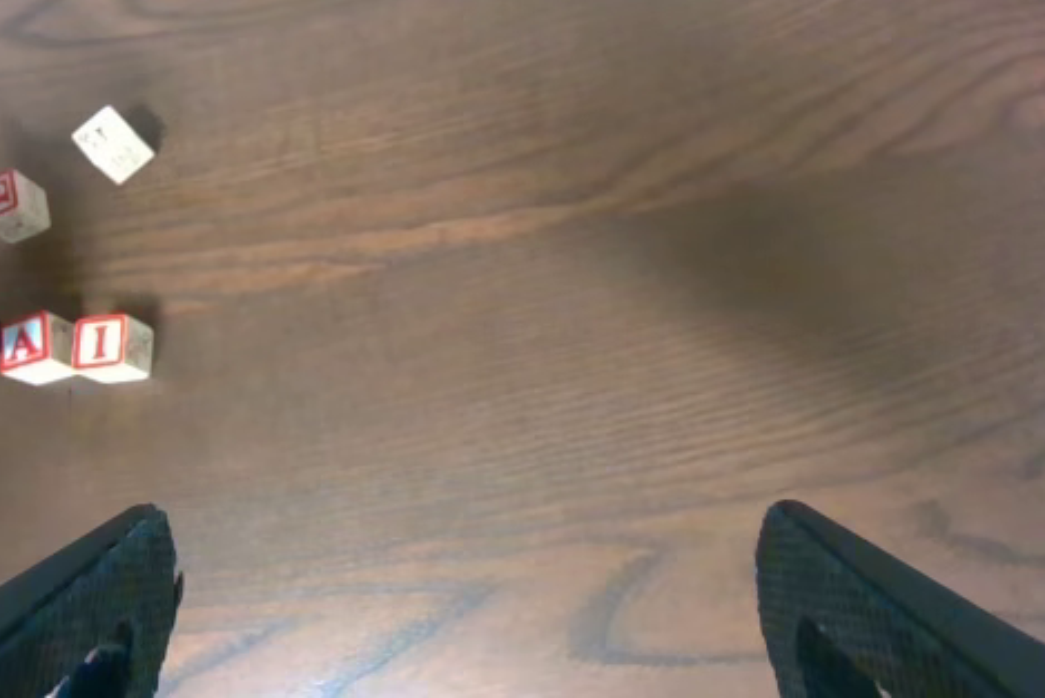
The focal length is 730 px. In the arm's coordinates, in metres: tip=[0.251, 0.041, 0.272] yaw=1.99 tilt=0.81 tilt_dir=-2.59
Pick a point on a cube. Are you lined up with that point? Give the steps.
Cube: pixel (10, 199)
Where the gripper would land if lowered straight down: (539, 572)
Error right in the image ≈ -0.310 m
Error up in the image ≈ 0.208 m
Image right, in the arm's axes = (cos(yaw), sin(yaw)) = (cos(1.99), sin(1.99)) = (-0.407, 0.913)
Image up, in the arm's axes = (-sin(yaw), cos(yaw)) = (-0.913, -0.407)
Move = error right × image right + error up × image up = -0.310 × (-0.407, 0.913) + 0.208 × (-0.913, -0.407) = (-0.064, -0.368) m
Goal = tip + move = (0.251, 0.041) + (-0.064, -0.368) = (0.187, -0.327) m
Length of the move = √((-0.064)² + (-0.368)²) = 0.374 m
Lined up (within 0.02 m)? 0.374 ≥ 0.02, so no
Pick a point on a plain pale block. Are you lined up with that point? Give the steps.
Plain pale block: pixel (110, 141)
Where the gripper would land if lowered straight down: (539, 572)
Error right in the image ≈ -0.251 m
Error up in the image ≈ 0.243 m
Image right, in the arm's axes = (cos(yaw), sin(yaw)) = (cos(1.99), sin(1.99)) = (-0.407, 0.913)
Image up, in the arm's axes = (-sin(yaw), cos(yaw)) = (-0.913, -0.407)
Move = error right × image right + error up × image up = -0.251 × (-0.407, 0.913) + 0.243 × (-0.913, -0.407) = (-0.120, -0.328) m
Goal = tip + move = (0.251, 0.041) + (-0.120, -0.328) = (0.131, -0.287) m
Length of the move = √((-0.120)² + (-0.328)²) = 0.349 m
Lined up (within 0.02 m)? 0.349 ≥ 0.02, so no
